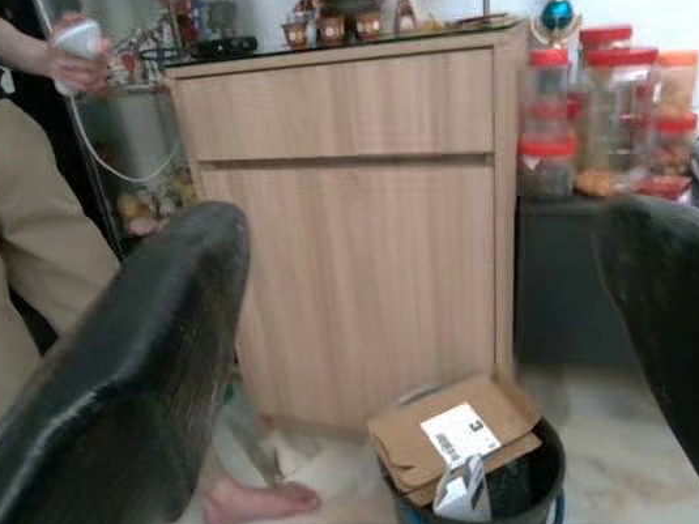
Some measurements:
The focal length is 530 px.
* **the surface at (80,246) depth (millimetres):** 891
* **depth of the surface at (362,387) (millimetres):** 1102
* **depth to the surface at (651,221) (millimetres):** 82
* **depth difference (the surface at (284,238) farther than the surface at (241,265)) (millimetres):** 907
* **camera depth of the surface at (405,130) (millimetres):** 818
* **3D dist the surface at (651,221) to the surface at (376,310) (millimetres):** 921
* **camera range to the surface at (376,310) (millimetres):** 998
